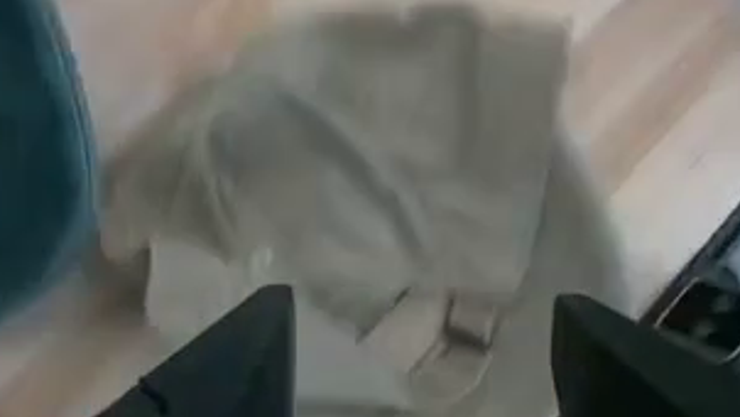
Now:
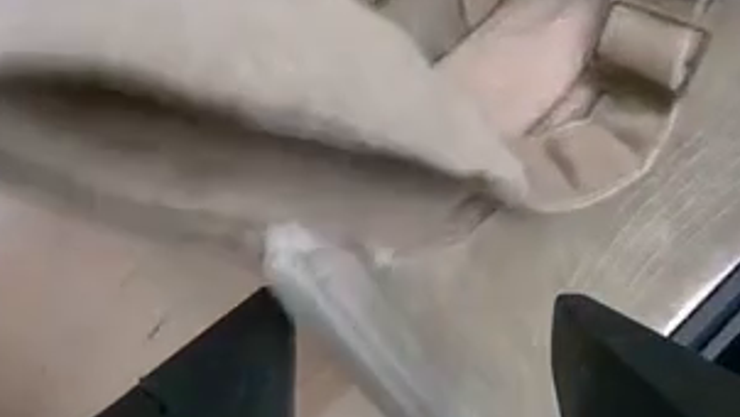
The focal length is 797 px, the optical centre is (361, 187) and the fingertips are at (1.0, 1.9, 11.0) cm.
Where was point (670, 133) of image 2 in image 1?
[487, 366]
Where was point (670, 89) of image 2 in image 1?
[485, 342]
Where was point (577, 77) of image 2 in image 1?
[437, 338]
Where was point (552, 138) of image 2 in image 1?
[424, 372]
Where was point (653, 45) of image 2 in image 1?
[475, 319]
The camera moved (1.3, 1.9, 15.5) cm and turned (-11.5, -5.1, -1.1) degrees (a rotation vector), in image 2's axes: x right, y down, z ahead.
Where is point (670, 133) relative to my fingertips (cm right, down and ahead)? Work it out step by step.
Same point in image 1: (487, 366)
Lens distortion: small
With the camera's turn undone = (487, 366) rotated by (11.5, 5.1, 1.1) degrees = (555, 208)
Shift in x = 555 - 670 = -115 px
Pixels from centre = 555 - 361 = 194 px
Depth = (focal length * move right - pixels from centre * move ahead) / shift = (797 * 1.3 - 194 * 15.5) / (-115) = (1036.1 - 3007) / (-115) = -1970.9 / (-115) = 17.1 cm
Right of the camera = (x - centre x) * depth / focal length = (670 - 361) * 17.1 / 797 = 6.6 cm
Down from the camera = (y - centre y) * depth / focal length = (133 - 187) * 17.1 / 797 = -1.2 cm
From the fingertips = (right, down, depth) - fingertips = (6.6, -1.2, 17.1) - (1.0, 1.9, 11.0) = (5.6, -3.1, 6.1) cm
Is that point where the fingertips would close? no
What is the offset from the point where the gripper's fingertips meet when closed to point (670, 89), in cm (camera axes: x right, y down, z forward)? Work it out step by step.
Same point in image 1: (485, 342)
Lens distortion: small
With the camera's turn undone = (485, 342) rotated by (11.5, 5.1, 1.1) degrees = (555, 184)
Shift in x = 555 - 670 = -115 px
Pixels from centre = 555 - 361 = 194 px
Depth = (focal length * move right - pixels from centre * move ahead) / shift = (797 * 1.3 - 194 * 15.5) / (-115) = (1036.1 - 3007) / (-115) = -1970.9 / (-115) = 17.1 cm
Right of the camera = (x - centre x) * depth / focal length = (670 - 361) * 17.1 / 797 = 6.6 cm
Down from the camera = (y - centre y) * depth / focal length = (89 - 187) * 17.1 / 797 = -2.1 cm
From the fingertips = (right, down, depth) - fingertips = (6.6, -2.1, 17.1) - (1.0, 1.9, 11.0) = (5.6, -4.0, 6.1) cm
Is that point where the fingertips would close? no
